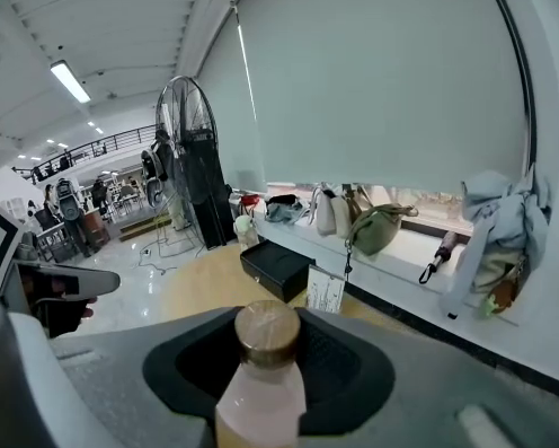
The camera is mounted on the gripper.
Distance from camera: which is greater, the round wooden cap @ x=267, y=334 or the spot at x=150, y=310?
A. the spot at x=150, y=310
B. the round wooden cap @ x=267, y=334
A.
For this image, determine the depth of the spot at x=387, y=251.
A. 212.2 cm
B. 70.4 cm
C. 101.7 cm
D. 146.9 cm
B.
